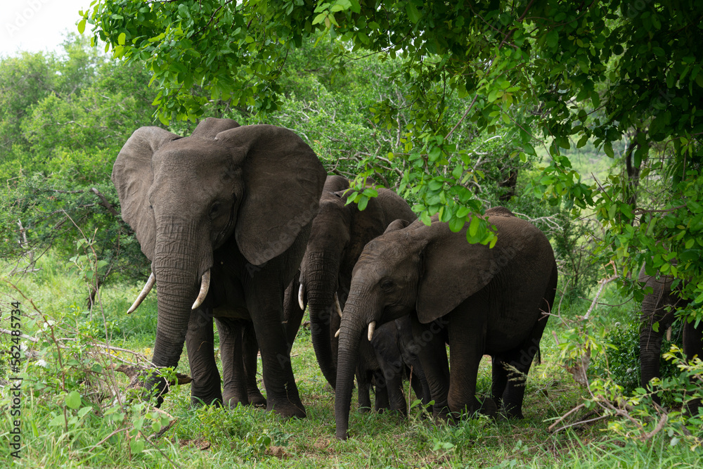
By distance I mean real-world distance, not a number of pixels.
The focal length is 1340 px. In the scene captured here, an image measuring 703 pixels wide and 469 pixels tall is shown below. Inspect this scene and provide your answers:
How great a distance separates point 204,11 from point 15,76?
38149 millimetres

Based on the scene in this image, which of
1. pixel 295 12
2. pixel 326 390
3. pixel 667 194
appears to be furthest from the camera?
pixel 326 390

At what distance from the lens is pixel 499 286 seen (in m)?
12.4

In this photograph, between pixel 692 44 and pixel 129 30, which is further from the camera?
pixel 129 30

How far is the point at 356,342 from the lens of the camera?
10883mm

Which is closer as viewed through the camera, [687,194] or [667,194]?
[687,194]

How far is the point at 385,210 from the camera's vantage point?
15805mm

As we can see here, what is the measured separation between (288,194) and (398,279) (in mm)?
1466

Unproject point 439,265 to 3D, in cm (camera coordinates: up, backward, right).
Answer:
(-27, -1166, 77)

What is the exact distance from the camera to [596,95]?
30.0 feet

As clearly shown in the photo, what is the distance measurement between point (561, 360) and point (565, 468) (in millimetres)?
715

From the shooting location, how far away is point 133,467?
307 inches

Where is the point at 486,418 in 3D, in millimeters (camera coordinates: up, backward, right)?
(-1490, -10859, 1089)

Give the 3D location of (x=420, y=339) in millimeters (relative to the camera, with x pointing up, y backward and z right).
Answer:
(-948, -12062, 616)

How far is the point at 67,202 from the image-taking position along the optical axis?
21469 mm

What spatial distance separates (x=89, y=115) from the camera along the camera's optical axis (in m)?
30.4

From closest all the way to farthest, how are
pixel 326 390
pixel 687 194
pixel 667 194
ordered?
pixel 687 194 → pixel 667 194 → pixel 326 390

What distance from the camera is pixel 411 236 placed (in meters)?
11.7

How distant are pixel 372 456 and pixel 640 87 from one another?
3429mm

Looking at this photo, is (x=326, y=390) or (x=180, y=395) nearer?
(x=180, y=395)

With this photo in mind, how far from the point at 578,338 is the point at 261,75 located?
579cm

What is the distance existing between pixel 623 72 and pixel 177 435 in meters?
4.27

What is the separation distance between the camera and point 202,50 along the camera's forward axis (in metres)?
11.0
